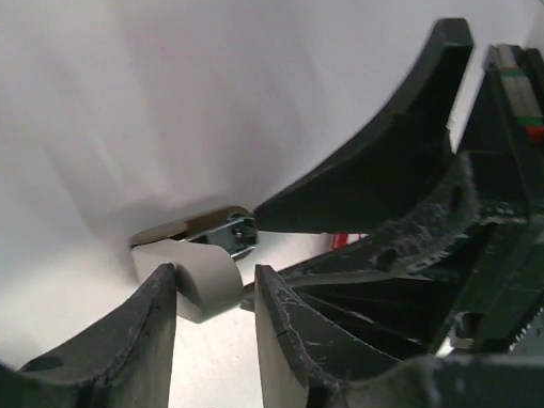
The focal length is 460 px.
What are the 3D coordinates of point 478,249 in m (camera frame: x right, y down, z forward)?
(0.056, 0.013, 0.132)

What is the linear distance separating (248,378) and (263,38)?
17.6cm

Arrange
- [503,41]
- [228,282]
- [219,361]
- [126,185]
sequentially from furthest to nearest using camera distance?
1. [503,41]
2. [219,361]
3. [126,185]
4. [228,282]

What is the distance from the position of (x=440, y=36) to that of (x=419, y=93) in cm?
2.0

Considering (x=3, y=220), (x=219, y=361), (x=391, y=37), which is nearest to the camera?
(x=3, y=220)

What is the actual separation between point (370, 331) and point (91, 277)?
11.7 cm

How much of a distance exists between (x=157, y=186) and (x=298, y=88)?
0.098 m

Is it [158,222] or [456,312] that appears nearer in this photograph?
[456,312]

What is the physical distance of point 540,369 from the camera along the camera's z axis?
0.035 metres

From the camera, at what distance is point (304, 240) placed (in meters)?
0.256

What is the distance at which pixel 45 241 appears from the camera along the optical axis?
179 millimetres

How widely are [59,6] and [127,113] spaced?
5.0 cm

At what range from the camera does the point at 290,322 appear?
0.314 feet

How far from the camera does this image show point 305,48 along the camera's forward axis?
25.8cm

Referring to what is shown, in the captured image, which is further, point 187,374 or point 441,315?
point 187,374

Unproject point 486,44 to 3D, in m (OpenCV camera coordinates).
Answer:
(0.154, -0.116, 0.356)

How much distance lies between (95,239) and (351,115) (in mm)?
163

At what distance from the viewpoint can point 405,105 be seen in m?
0.181

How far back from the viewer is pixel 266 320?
10.4cm

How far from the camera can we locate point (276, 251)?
0.804 ft

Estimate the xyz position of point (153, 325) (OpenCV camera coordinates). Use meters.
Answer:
(-0.025, 0.025, 0.094)

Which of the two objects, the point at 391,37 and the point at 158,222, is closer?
the point at 158,222

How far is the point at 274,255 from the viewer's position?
0.245 meters
